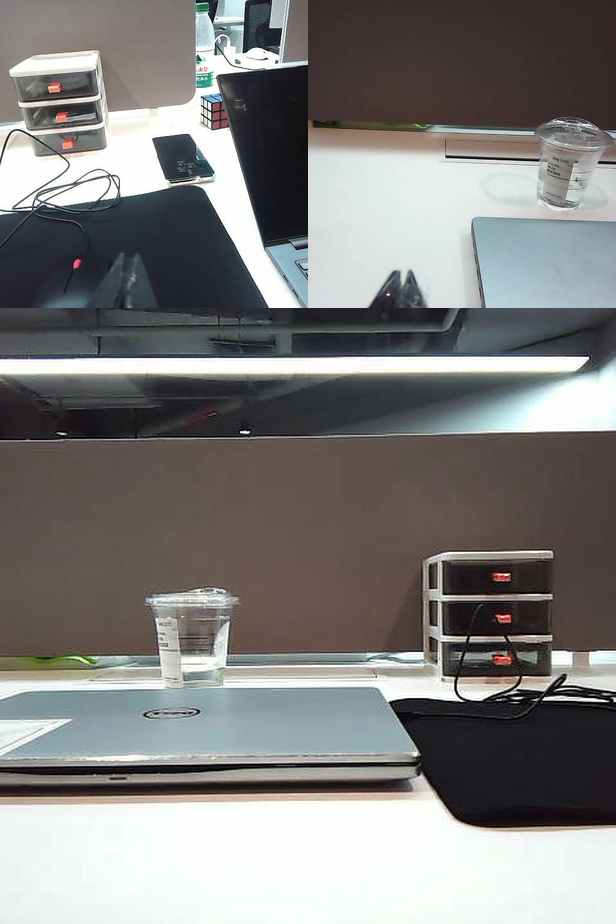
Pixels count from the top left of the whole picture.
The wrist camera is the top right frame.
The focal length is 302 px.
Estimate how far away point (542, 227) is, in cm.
35.9
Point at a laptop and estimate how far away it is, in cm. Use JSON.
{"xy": [561, 268], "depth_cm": 30.2}
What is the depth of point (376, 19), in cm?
58.3
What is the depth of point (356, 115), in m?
0.682
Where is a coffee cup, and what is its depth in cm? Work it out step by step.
Position in the image: (570, 164)
Opposite edges: (538, 201), (583, 119)
Size in the image = √((583 - 538)² + (201 - 119)²) = 94 px
Actual size ≈ 13.0 cm
Distance = focal length × actual size / size in the image = 302 × 13.0 / 94 = 41.8 cm
